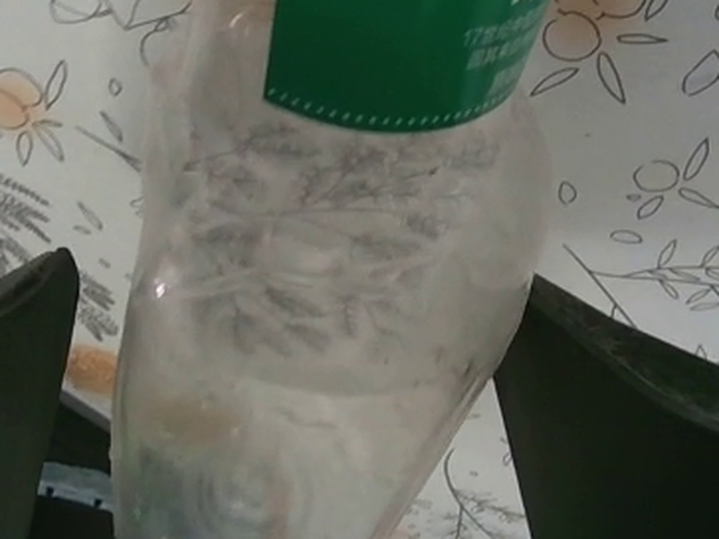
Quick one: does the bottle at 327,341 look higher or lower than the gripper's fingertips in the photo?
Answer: Lower
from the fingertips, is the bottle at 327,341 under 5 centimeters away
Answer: Yes
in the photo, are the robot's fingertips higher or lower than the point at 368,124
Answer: Lower
